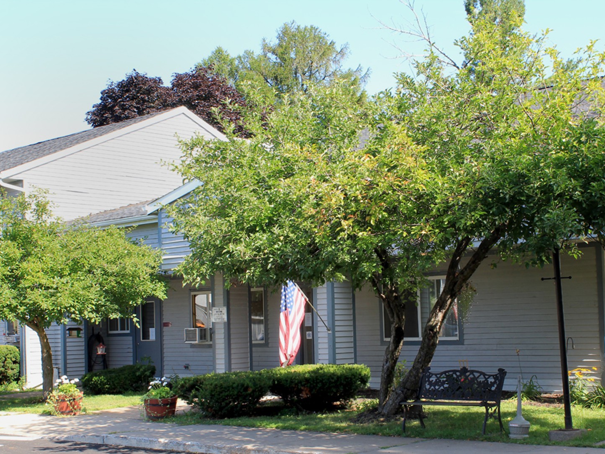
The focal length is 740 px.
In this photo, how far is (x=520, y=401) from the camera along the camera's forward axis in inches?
383

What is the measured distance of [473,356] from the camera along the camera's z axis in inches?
552

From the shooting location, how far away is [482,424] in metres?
10.3

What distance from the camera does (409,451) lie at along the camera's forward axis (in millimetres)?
8835

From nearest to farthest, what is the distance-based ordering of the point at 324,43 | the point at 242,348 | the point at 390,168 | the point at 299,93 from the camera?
the point at 390,168
the point at 299,93
the point at 242,348
the point at 324,43

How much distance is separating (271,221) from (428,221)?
2.44 metres

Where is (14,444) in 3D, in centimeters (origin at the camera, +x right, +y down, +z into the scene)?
(-424, 320, 1099)

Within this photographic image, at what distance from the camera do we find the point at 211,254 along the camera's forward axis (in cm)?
1054

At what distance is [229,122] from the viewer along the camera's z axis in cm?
1163

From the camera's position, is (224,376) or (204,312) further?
(204,312)

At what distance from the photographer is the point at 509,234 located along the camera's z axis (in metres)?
8.34

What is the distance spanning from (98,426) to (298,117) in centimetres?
599

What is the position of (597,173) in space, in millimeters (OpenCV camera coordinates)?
(3052, -551, 7522)

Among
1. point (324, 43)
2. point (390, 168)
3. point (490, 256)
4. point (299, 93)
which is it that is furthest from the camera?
point (324, 43)

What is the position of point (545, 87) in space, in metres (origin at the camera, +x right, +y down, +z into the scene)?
(3.12, -1.78, 9.32)

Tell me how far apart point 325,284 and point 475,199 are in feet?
26.3

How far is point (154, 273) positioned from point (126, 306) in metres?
1.22

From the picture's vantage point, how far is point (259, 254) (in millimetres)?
9816

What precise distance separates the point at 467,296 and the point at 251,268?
477cm

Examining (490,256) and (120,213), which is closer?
(490,256)

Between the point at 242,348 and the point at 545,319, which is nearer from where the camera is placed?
the point at 545,319

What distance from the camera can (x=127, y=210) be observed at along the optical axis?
20.5 meters

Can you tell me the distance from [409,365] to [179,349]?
693cm
